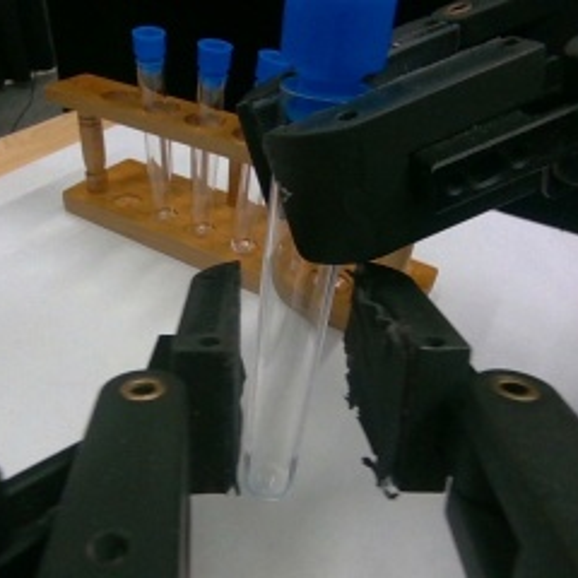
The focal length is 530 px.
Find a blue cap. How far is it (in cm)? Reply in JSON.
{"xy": [338, 30], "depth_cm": 8.3}
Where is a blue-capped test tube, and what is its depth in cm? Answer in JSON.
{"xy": [148, 34], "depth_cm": 26.4}
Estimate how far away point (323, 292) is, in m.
0.09
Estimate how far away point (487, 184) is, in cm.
8.6
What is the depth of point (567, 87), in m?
0.09
